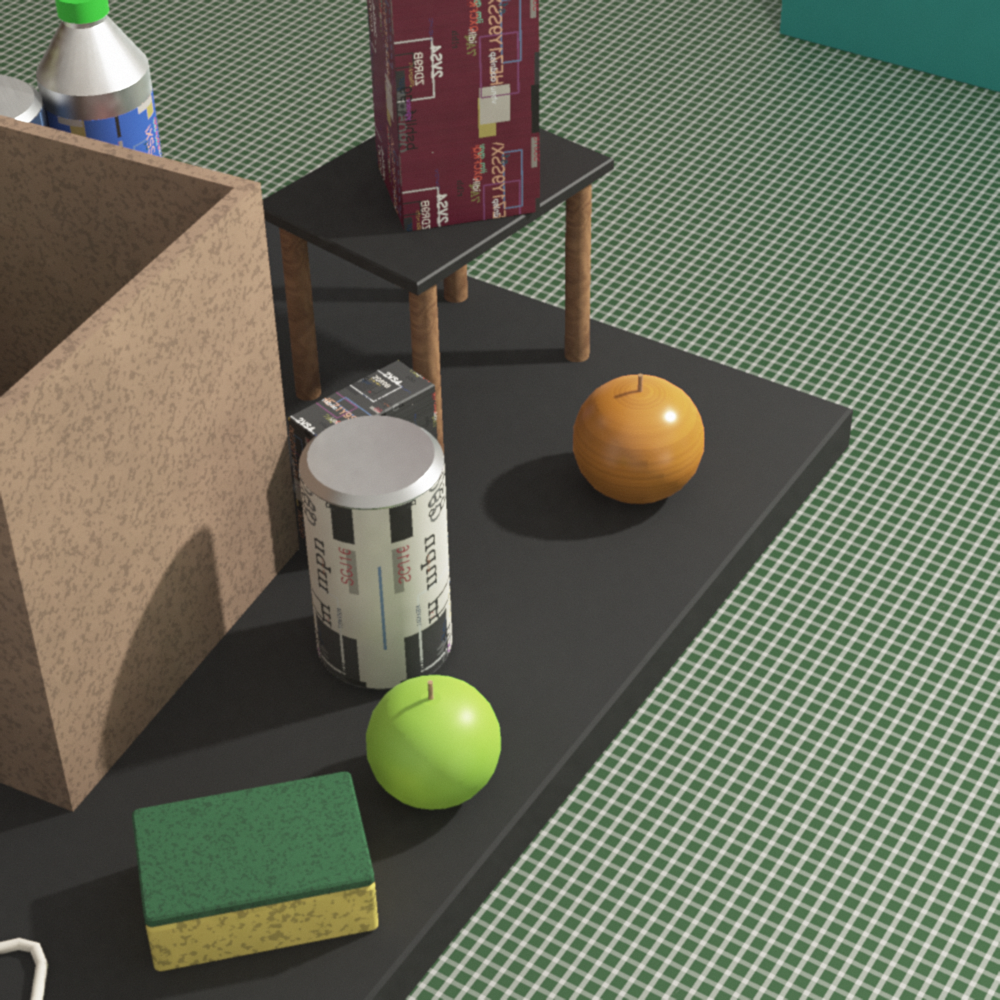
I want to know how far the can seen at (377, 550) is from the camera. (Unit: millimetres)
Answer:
About 922 mm.
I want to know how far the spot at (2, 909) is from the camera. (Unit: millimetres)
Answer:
About 888 mm.
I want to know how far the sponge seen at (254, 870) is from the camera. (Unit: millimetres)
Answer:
About 856 mm.
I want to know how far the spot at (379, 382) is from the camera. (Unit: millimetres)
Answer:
About 1041 mm.
